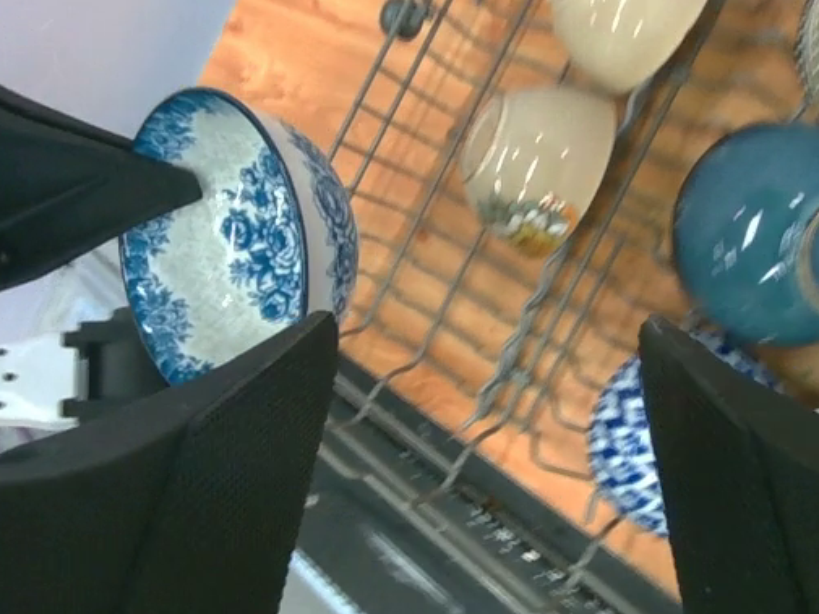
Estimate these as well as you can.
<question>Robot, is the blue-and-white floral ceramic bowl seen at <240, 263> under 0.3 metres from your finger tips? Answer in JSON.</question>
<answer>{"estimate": true}</answer>
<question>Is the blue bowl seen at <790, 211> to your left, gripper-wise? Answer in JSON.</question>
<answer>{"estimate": false}</answer>
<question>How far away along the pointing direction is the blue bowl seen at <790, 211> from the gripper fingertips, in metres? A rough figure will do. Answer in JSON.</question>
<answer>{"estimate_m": 0.13}</answer>
